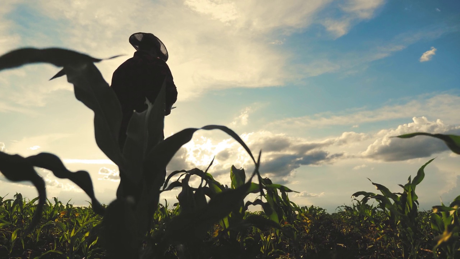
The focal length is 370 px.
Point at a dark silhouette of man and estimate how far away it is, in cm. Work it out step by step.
Pixel: (141, 87)
Endpoints: (124, 196), (151, 33)
Size in pixels = sqrt((151 - 124)^2 + (196 - 33)^2) = 165 px
True size: about 122.3 cm
Distance from the camera = focal length * true size / size in pixels = 370 * 122.3 / 165 = 274.2 cm
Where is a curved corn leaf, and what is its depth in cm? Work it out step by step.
Pixel: (100, 108)
Endpoints: (81, 65), (128, 176)
Size in pixels = sqrt((128 - 81)^2 + (176 - 65)^2) = 121 px
True size: about 41.7 cm
Distance from the camera = focal length * true size / size in pixels = 370 * 41.7 / 121 = 127.5 cm
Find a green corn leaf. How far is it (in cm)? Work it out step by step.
Pixel: (67, 173)
Endpoints: (36, 154), (104, 209)
Size in pixels = sqrt((104 - 36)^2 + (209 - 154)^2) = 87 px
True size: about 30.2 cm
Distance from the camera = focal length * true size / size in pixels = 370 * 30.2 / 87 = 128.4 cm
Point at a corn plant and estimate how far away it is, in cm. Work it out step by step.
Pixel: (401, 210)
Endpoints: (398, 184), (414, 258)
Size in pixels = sqrt((414 - 398)^2 + (258 - 184)^2) = 76 px
True size: about 52.1 cm
Distance from the camera = focal length * true size / size in pixels = 370 * 52.1 / 76 = 253.6 cm
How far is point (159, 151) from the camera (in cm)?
124.2
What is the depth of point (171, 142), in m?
1.244
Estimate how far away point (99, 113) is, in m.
1.279
